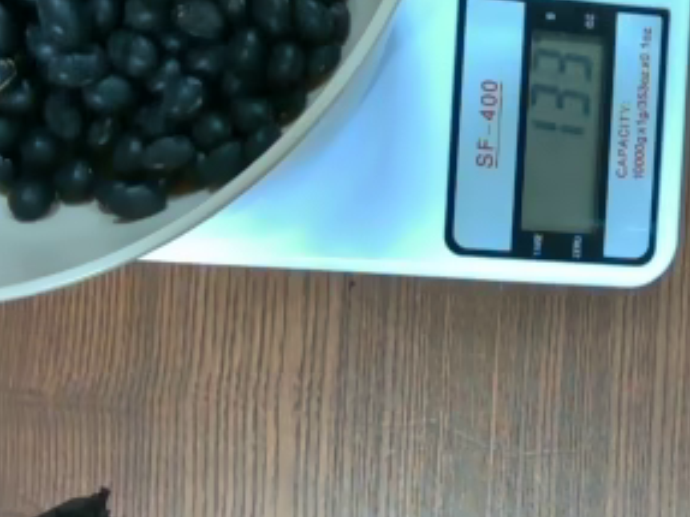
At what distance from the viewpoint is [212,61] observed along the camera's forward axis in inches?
6.93

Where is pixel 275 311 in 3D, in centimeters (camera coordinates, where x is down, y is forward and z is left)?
(1.5, 22.7, 1.8)

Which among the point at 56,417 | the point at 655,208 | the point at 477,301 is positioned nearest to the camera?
the point at 655,208

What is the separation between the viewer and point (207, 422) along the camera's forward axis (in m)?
0.231

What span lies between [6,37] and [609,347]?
16.4cm

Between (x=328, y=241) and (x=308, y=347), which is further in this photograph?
(x=308, y=347)

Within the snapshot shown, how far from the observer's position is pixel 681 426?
0.685ft

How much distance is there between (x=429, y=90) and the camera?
7.77 inches

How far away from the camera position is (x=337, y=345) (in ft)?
0.737

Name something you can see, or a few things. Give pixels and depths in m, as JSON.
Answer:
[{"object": "black beans", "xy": [90, 1], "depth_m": 0.177}, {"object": "wooden table", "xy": [448, 388], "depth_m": 0.220}, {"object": "scale", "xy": [556, 99], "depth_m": 0.195}]

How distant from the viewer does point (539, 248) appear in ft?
0.644

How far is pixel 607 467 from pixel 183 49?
154 mm

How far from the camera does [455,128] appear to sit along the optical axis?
19.7 centimetres

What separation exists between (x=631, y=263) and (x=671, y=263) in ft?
0.072

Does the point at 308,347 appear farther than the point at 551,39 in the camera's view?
Yes

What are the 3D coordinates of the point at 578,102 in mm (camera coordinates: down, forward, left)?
(-41, 195, -60)

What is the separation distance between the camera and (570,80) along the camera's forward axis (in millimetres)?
195

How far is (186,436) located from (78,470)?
3.2 cm
